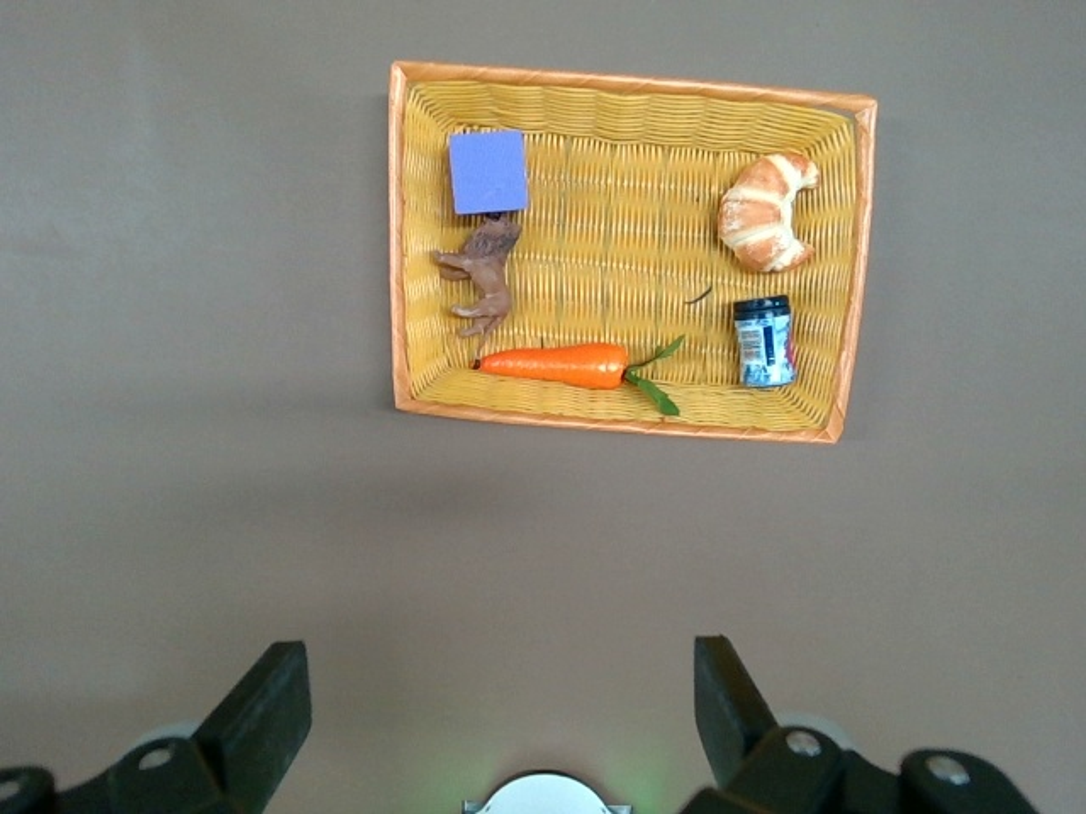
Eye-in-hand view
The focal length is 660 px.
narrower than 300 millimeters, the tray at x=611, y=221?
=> no
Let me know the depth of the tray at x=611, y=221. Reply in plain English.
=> The tray at x=611, y=221 is at a depth of 596 millimeters.
